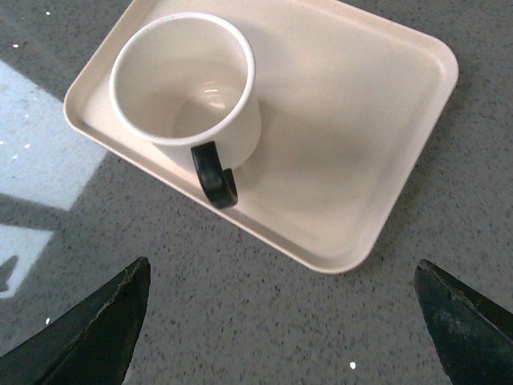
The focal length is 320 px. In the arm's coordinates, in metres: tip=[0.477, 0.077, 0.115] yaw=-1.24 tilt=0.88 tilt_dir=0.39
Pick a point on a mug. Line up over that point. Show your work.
Mug: at (185, 87)
Where the gripper would land: (279, 295)
Gap right in the picture ≈ -0.078 m
Gap up in the picture ≈ 0.169 m
Picture right, in the arm's axes = (cos(yaw), sin(yaw)) = (cos(-1.24), sin(-1.24)) = (0.325, -0.946)
Picture up, in the arm's axes = (-sin(yaw), cos(yaw)) = (0.946, 0.325)
Move = gap right × picture right + gap up × picture up = -0.078 × (0.325, -0.946) + 0.169 × (0.946, 0.325) = (0.135, 0.129) m
Goal = tip + move = (0.477, 0.077) + (0.135, 0.129) = (0.612, 0.206) m
Distance to move = √(0.135² + 0.129²) = 0.187 m
Lined up before moving (within 0.02 m)? 0.187 ≥ 0.02, so no
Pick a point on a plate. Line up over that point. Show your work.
Plate: at (344, 135)
Where the gripper would land: (279, 295)
Gap right in the picture ≈ 0.057 m
Gap up in the picture ≈ 0.129 m
Picture right, in the arm's axes = (cos(yaw), sin(yaw)) = (cos(-1.24), sin(-1.24)) = (0.325, -0.946)
Picture up, in the arm's axes = (-sin(yaw), cos(yaw)) = (0.946, 0.325)
Move = gap right × picture right + gap up × picture up = 0.057 × (0.325, -0.946) + 0.129 × (0.946, 0.325) = (0.141, -0.012) m
Goal = tip + move = (0.477, 0.077) + (0.141, -0.012) = (0.618, 0.065) m
Distance to move = √(0.141² + (-0.012)²) = 0.142 m
Lined up before moving (within 0.02 m)? 0.142 ≥ 0.02, so no
